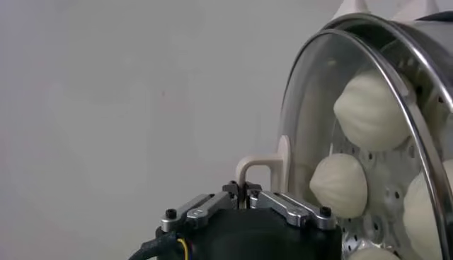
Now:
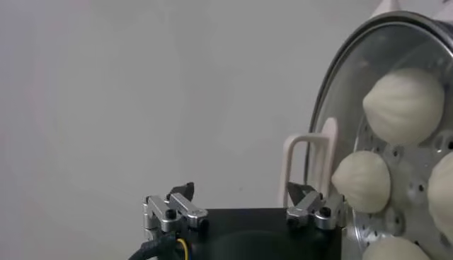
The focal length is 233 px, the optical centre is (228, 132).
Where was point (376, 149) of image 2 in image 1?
[352, 151]
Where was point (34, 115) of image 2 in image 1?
out of view
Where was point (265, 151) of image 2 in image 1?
[244, 152]
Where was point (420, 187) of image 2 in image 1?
[396, 194]
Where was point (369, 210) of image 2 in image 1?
[348, 215]
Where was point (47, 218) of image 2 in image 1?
[16, 245]
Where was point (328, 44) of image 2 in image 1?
[300, 36]
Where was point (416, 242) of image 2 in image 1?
[395, 252]
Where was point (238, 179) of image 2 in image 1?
[219, 183]
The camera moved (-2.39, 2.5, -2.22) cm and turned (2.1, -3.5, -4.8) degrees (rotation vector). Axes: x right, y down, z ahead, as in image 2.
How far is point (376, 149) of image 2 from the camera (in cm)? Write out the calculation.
Same point in image 1: (352, 151)
Lens distortion: small
Corrected for the turn = (352, 151) rotated by (-2.1, 3.5, 4.8) degrees = (369, 172)
Parallax in y = 172 - 149 = 23 px
Pixels from centre = 172 - 132 = 40 px
Depth = (focal length * move down - pixels from centre * move ahead) / parallax = (233 * 2.5 - 40 * (-2.22)) / 23 = (582.5 - (-88.8)) / 23 = 671.3 / 23 = 29.2 cm
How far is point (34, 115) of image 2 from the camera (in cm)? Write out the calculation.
Same point in image 1: out of view, so can't triangulate
Depth ~ 58.0 cm
